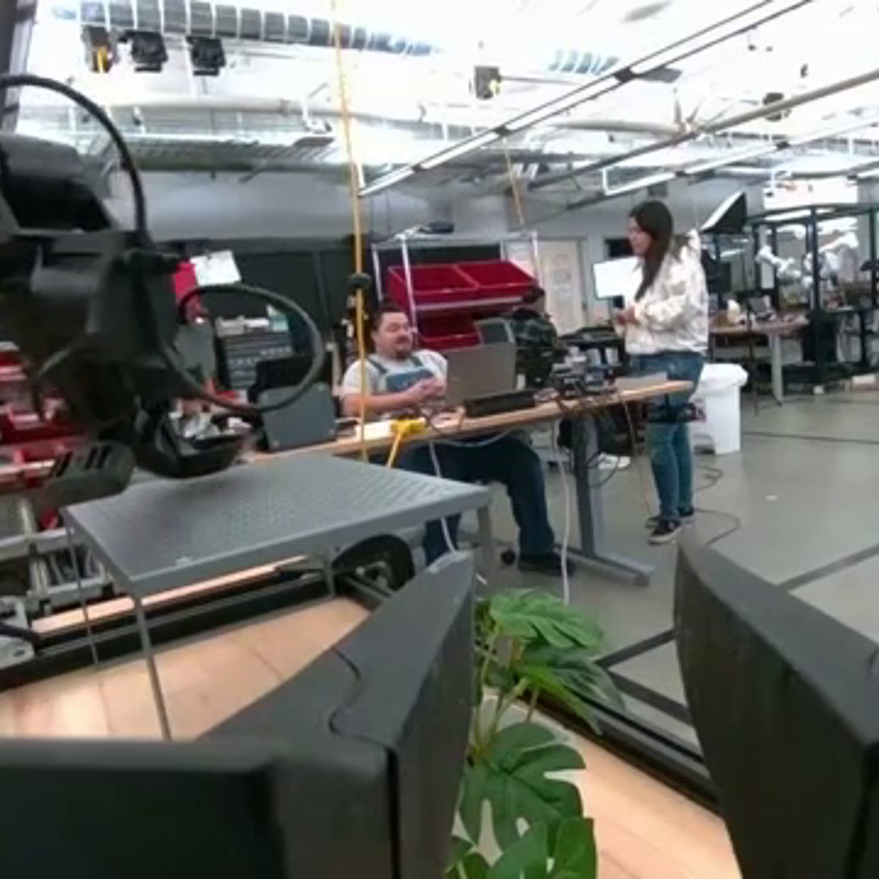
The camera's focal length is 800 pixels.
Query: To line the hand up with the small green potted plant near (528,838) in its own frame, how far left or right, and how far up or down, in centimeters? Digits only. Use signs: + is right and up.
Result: 0.6, -20.5
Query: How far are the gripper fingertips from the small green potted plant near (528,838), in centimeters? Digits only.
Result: 25.2
